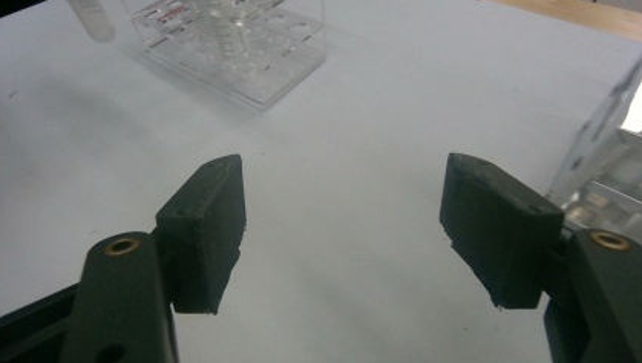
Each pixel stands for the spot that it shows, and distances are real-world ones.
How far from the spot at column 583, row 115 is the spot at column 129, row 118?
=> 0.335m.
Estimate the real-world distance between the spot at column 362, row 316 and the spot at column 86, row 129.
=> 0.241m.
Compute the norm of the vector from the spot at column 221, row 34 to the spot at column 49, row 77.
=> 0.181m.
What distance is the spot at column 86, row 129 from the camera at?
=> 0.250m.
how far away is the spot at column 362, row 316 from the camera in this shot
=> 0.162m.
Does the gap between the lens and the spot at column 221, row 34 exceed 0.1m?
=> Yes.
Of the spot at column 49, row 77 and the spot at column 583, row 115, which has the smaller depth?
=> The spot at column 583, row 115.
